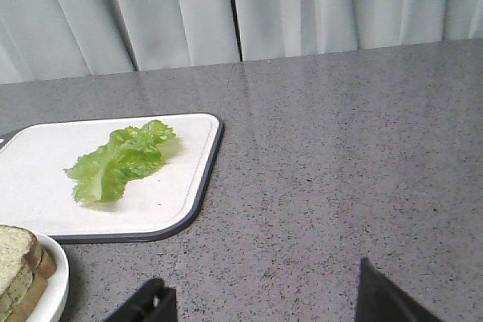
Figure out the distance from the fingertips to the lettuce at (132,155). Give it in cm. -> 40.1 centimeters.
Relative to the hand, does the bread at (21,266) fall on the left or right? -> Left.
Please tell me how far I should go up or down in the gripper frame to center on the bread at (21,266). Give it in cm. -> 10.3 centimeters down.
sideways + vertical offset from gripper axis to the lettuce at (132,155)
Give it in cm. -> 14.9 centimeters to the left, 5.9 centimeters down.
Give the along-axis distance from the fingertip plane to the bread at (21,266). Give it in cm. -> 19.4 centimeters.
